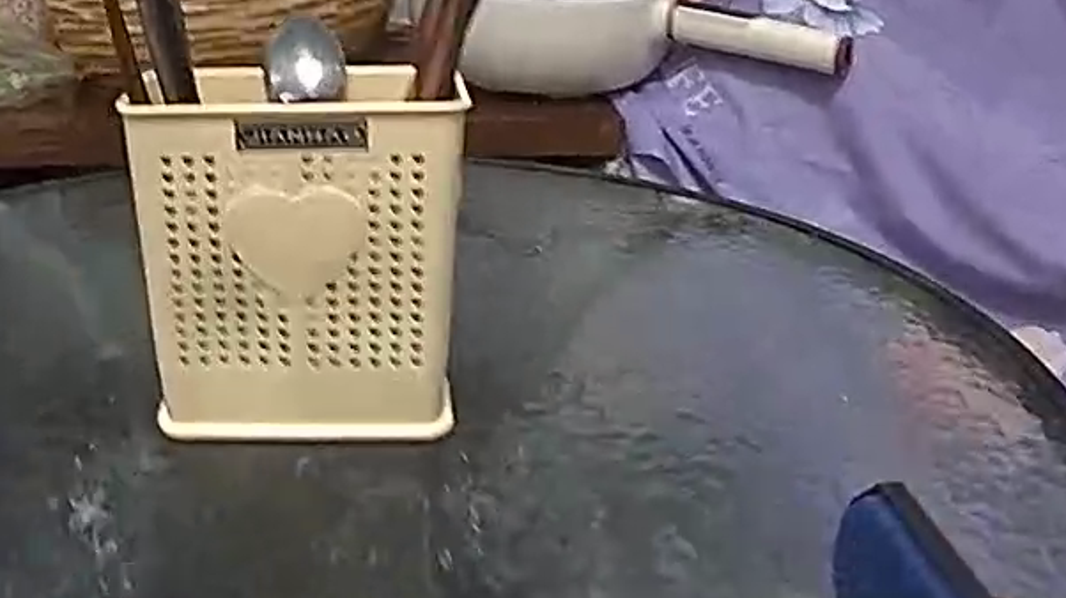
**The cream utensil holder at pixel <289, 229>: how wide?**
It's about 134 mm across.

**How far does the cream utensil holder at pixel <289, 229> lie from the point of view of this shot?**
454 mm.

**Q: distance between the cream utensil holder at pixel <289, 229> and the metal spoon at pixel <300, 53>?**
I get 90 mm.

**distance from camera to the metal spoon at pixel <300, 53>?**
Approximately 499 mm.

